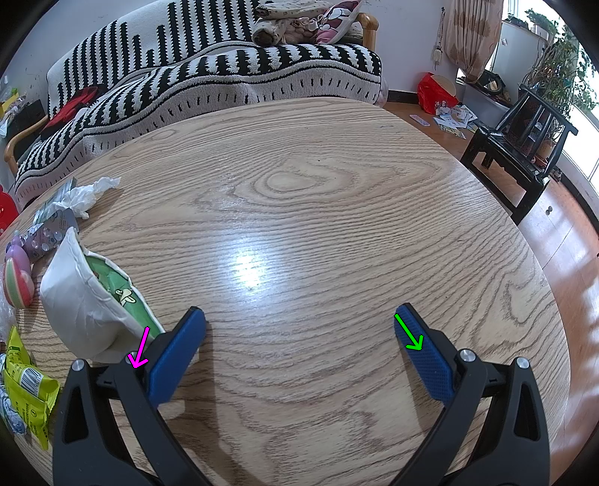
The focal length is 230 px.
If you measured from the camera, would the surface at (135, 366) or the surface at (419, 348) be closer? The nearer one is the surface at (135, 366).
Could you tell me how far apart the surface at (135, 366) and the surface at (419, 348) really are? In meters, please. My estimate is 0.107 metres.
